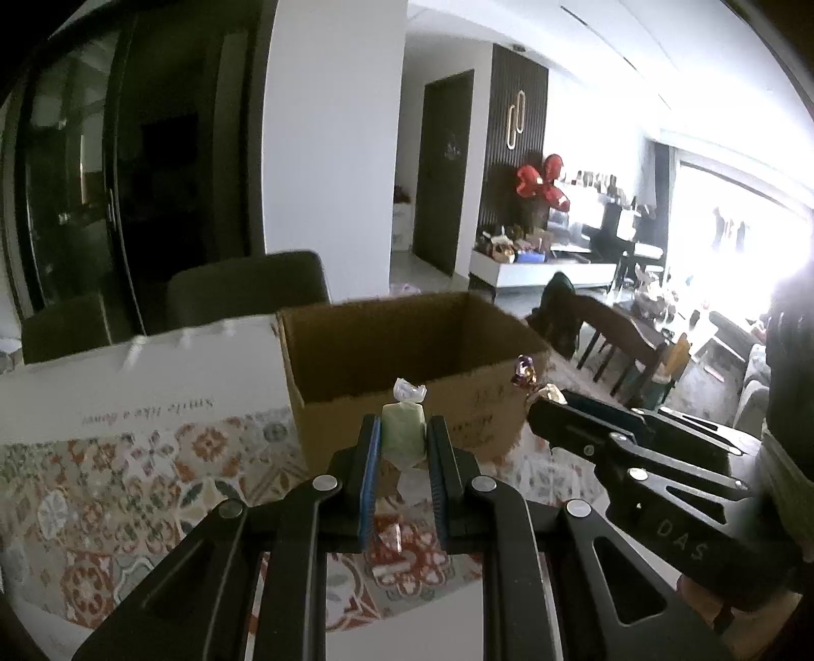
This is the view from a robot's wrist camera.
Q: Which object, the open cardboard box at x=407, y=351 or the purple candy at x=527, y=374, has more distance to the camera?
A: Of the pair the open cardboard box at x=407, y=351 and the purple candy at x=527, y=374, the one farther out is the open cardboard box.
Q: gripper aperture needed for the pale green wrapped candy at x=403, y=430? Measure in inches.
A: The estimated width of the pale green wrapped candy at x=403, y=430 is 0.7 in.
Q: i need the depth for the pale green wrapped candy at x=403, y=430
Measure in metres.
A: In this image, the depth of the pale green wrapped candy at x=403, y=430 is roughly 0.122 m.
